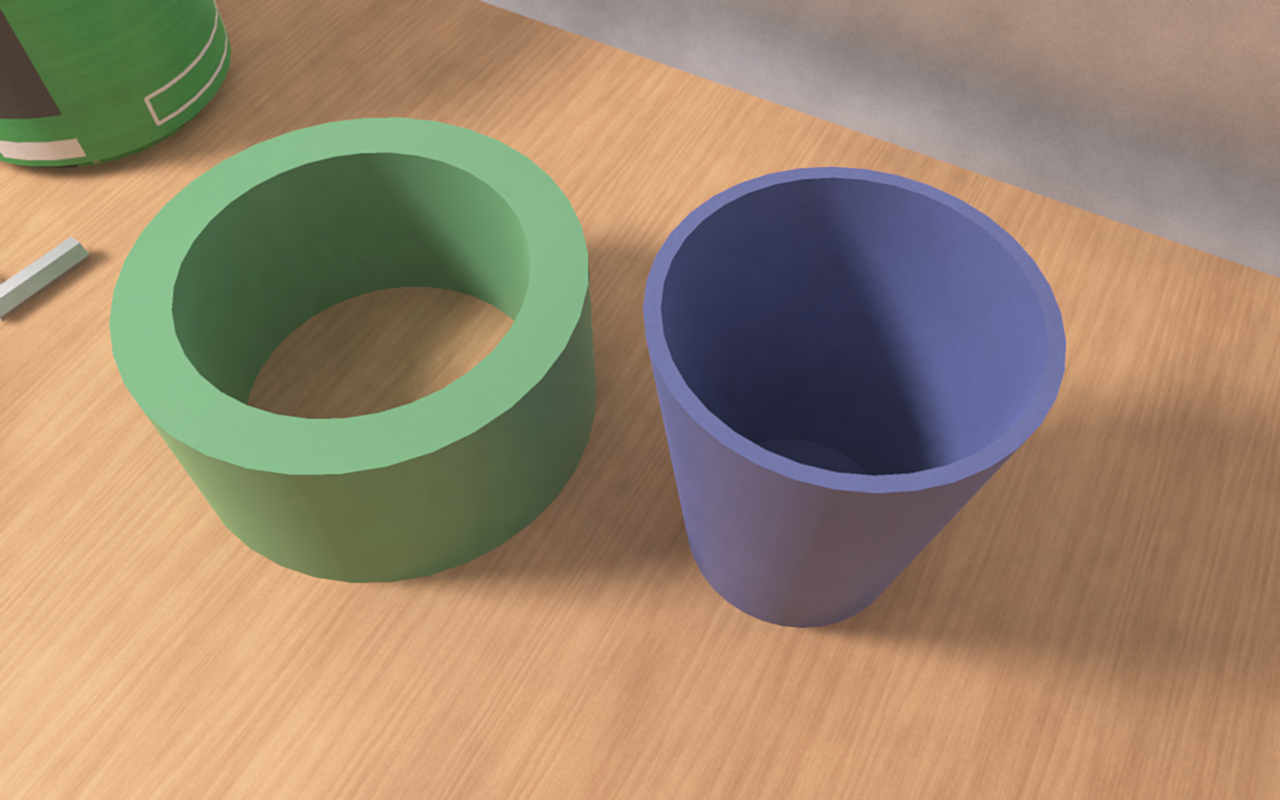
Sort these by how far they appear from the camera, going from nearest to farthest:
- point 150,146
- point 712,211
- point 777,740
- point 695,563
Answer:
1. point 712,211
2. point 777,740
3. point 695,563
4. point 150,146

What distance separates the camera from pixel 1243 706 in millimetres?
213

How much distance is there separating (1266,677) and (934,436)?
0.293 ft

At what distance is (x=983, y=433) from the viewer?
187 millimetres

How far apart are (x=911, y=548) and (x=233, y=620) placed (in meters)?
0.146

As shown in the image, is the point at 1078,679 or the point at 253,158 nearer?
the point at 1078,679

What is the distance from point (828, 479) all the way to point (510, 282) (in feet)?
0.421

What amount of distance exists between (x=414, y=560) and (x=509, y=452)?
0.036 meters

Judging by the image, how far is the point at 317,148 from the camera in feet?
0.789

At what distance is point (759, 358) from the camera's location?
0.223m

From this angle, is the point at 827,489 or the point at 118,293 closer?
the point at 827,489

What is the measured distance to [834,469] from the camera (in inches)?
9.50

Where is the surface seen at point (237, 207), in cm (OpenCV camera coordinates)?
(-9.2, -4.4, 23.2)

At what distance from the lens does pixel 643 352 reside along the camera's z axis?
26.6 centimetres

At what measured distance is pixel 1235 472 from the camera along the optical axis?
0.806 feet

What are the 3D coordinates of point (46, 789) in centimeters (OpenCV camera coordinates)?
(-11.9, 7.8, 20.3)

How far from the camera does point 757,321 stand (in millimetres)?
214

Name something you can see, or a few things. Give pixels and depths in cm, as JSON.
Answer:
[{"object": "cup", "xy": [840, 379], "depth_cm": 22.8}]
